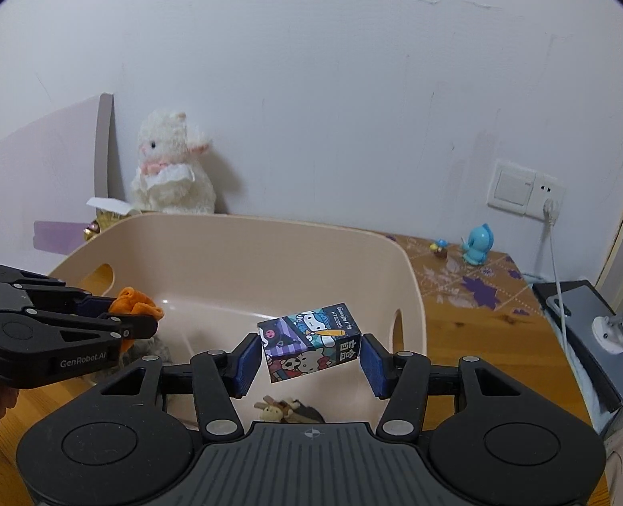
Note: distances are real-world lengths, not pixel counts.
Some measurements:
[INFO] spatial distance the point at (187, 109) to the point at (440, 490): 0.622 m
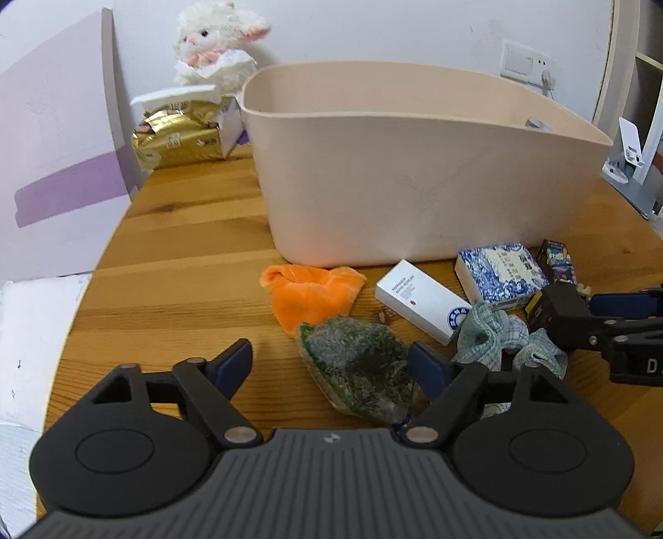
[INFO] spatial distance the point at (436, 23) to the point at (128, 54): 0.598 m
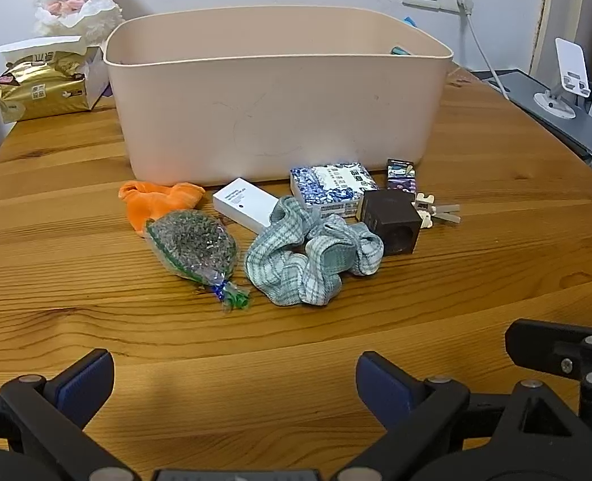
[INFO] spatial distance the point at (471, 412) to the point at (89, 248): 0.286 m
